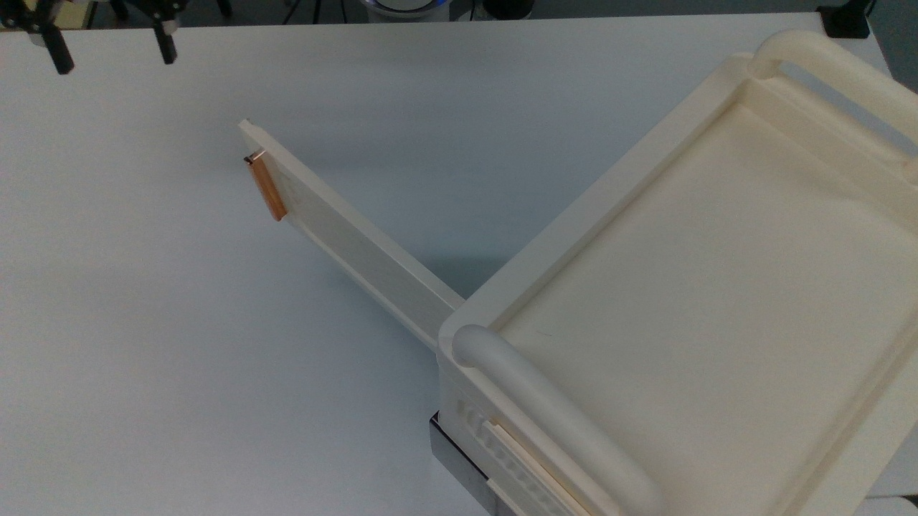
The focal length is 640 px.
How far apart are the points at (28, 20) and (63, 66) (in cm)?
4.2
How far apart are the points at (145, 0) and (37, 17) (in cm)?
9.1
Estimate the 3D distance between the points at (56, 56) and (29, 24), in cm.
3.0
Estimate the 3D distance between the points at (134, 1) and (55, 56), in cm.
9.3
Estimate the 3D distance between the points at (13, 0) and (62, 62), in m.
0.058
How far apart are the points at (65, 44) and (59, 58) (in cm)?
2.0
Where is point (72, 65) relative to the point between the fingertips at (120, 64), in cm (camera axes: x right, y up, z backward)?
-4.3, -0.1, 0.3
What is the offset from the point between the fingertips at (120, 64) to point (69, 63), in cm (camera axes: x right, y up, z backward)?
-4.2, -0.1, 0.6
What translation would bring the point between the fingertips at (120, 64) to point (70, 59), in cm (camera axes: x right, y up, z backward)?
-4.3, 0.4, 0.3
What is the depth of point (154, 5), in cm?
54.1
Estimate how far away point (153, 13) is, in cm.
54.5
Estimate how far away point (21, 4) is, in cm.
54.6
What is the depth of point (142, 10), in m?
0.542
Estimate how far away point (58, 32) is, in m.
0.561
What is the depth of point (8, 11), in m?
0.530
